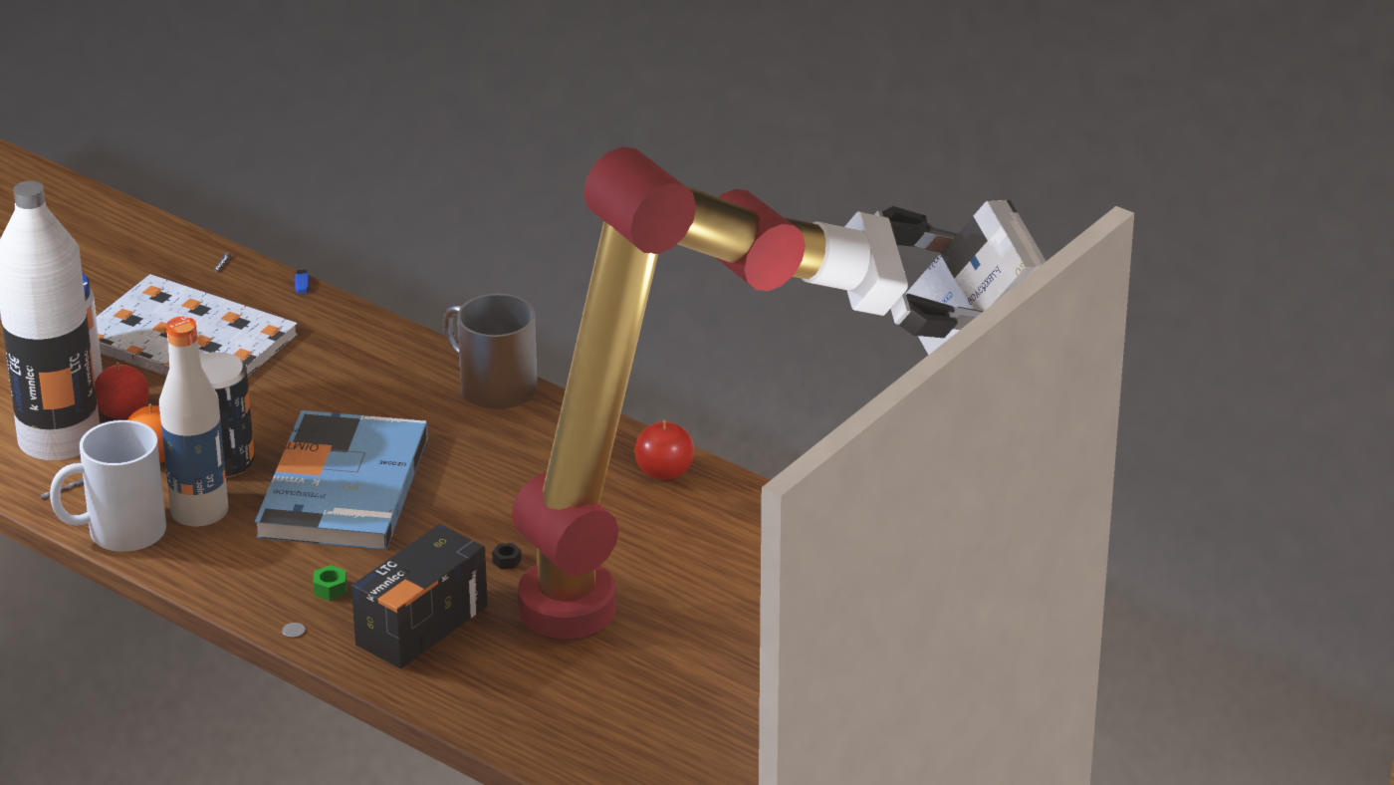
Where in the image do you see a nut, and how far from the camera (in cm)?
(506, 556), 373.7 cm

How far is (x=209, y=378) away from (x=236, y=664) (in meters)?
1.19

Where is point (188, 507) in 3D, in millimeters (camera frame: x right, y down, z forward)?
(-524, 119, 3790)

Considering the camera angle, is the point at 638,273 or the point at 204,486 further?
the point at 204,486

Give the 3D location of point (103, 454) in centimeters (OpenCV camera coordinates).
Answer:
(-61.1, 6.4, 378.1)

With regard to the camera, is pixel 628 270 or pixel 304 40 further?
pixel 304 40

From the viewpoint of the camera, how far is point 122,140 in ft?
19.86

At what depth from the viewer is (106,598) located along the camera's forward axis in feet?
16.58

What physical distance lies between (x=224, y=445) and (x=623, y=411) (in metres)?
1.62

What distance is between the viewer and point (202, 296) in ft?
13.55

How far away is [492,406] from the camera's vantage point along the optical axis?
397.3 cm

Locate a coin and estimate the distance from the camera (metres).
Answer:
(293, 630), 3.658 metres

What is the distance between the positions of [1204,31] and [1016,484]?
121.53 inches

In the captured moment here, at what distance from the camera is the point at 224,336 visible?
406.4 cm

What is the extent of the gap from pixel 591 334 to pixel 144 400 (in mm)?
662

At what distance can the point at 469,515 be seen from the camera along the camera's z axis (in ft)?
12.52

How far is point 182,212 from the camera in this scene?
587.2 cm

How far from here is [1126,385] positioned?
5.47m

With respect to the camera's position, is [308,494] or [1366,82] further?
[1366,82]
